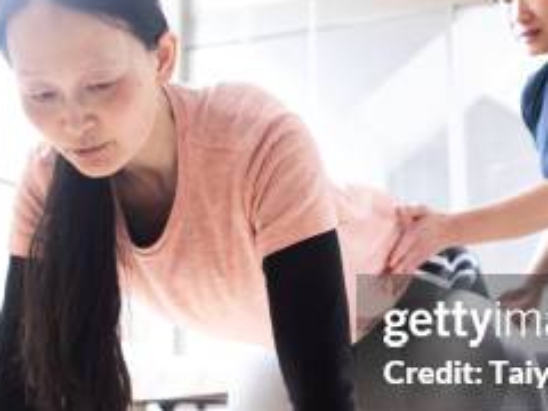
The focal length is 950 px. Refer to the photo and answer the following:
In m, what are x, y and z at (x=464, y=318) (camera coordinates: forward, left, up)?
(1.83, -0.36, -0.21)

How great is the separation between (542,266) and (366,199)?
632mm

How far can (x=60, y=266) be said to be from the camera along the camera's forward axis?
1191mm

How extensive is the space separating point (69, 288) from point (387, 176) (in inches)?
139

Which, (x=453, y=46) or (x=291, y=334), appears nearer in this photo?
(x=291, y=334)

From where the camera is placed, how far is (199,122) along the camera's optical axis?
1.19 m

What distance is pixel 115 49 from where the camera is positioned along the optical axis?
1.04m

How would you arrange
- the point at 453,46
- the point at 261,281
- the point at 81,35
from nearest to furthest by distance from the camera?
the point at 81,35
the point at 261,281
the point at 453,46

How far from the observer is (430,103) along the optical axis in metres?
4.56

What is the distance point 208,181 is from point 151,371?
271 centimetres

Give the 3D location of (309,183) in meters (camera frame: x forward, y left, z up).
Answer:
(1.11, -0.04, 0.03)

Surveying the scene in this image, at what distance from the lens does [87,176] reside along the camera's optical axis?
3.93 feet

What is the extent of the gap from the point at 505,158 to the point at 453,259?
2547 mm

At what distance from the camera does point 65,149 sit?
108 centimetres

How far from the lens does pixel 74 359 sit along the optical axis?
118 cm

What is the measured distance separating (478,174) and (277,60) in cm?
120

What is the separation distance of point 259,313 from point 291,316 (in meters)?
0.34

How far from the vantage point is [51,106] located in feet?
3.43

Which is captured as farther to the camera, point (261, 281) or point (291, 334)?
point (261, 281)

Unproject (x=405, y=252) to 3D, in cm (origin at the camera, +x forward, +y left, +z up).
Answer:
(156, -21, -8)

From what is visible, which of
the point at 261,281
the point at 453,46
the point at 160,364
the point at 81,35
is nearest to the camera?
the point at 81,35

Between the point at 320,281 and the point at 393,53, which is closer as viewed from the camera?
the point at 320,281

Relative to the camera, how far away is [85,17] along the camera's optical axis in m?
1.03
